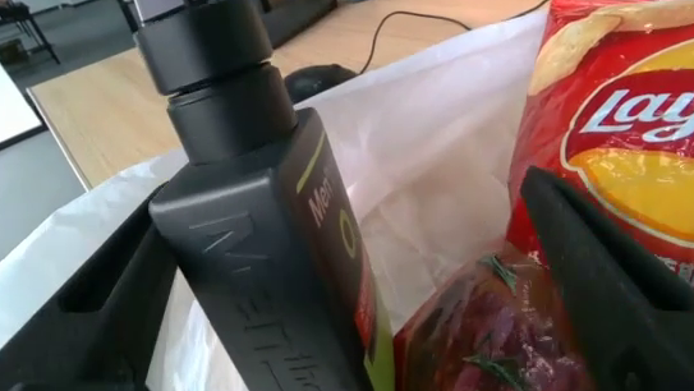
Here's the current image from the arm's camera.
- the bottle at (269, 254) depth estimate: 88 mm
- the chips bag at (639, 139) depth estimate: 122 mm
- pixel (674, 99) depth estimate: 124 mm
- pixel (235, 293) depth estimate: 95 mm
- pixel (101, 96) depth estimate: 512 mm
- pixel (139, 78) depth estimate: 545 mm
